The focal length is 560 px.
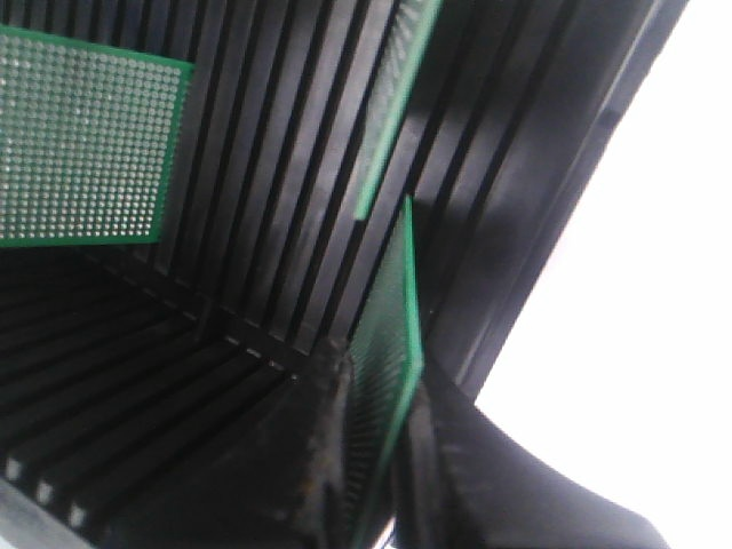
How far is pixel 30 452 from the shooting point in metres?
0.120

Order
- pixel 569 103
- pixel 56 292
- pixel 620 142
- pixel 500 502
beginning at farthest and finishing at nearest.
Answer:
1. pixel 56 292
2. pixel 620 142
3. pixel 569 103
4. pixel 500 502

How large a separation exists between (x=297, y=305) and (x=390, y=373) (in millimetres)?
78

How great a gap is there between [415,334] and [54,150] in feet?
0.367

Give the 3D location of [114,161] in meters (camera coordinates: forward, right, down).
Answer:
(0.160, -0.071, -0.025)

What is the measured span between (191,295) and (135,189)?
3.9 cm

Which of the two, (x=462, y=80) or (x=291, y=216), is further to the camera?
(x=291, y=216)

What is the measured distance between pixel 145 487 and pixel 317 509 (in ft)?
0.261

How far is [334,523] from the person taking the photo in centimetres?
6.6

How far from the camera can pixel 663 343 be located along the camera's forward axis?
154 mm

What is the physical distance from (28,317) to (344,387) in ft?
0.349

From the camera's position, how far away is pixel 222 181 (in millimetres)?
173

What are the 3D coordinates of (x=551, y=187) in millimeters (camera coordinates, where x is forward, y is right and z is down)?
(133, 44, -15)

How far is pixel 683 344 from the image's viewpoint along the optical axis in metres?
0.152

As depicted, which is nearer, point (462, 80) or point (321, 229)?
point (462, 80)

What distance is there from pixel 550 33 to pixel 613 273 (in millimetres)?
68

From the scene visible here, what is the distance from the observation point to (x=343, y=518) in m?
0.074

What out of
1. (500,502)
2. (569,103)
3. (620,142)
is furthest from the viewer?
(620,142)

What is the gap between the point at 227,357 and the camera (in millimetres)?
177

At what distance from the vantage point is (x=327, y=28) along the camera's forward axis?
148 mm

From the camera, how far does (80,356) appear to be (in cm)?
15.3

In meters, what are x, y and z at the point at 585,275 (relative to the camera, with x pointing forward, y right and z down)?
(0.159, 0.061, 0.007)
